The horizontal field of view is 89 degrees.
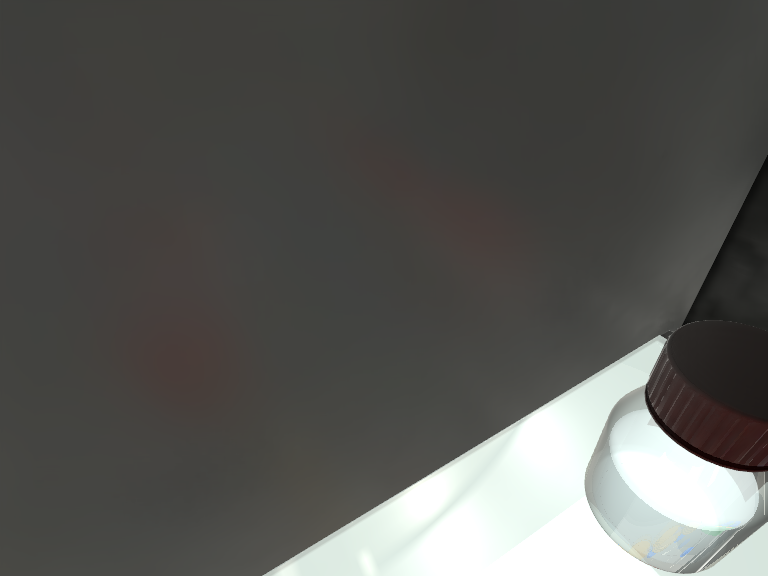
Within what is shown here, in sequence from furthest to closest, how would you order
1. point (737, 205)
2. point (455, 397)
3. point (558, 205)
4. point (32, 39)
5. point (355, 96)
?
1. point (737, 205)
2. point (455, 397)
3. point (558, 205)
4. point (355, 96)
5. point (32, 39)

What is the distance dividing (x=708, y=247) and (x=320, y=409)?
0.235 m

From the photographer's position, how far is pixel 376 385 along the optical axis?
0.479 feet

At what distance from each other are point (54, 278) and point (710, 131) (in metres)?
0.227

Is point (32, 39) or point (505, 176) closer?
point (32, 39)

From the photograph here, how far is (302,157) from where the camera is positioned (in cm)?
8.9

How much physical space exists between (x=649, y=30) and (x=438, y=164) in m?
0.079

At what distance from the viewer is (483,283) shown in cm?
14.4

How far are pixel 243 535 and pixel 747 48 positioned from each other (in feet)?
0.879

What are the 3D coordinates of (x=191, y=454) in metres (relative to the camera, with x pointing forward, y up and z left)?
(0.120, -0.051, 0.059)

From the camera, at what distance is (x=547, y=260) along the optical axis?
0.511 feet

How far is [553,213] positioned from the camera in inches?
5.59

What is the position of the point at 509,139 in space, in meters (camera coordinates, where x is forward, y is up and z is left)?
(0.115, 0.044, -0.037)

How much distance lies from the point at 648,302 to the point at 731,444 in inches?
4.94

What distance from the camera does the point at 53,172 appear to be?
0.229ft

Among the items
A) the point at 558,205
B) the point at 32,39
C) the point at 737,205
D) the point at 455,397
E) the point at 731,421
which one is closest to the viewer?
the point at 32,39

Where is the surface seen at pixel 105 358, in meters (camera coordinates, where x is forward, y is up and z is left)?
(0.092, -0.017, 0.065)

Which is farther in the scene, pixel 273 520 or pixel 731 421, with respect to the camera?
pixel 273 520

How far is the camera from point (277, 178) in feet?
0.292

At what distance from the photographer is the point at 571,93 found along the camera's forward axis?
117 mm

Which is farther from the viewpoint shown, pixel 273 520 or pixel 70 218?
pixel 273 520

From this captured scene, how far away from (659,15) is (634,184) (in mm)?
59

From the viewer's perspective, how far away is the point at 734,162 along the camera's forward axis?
0.186 meters
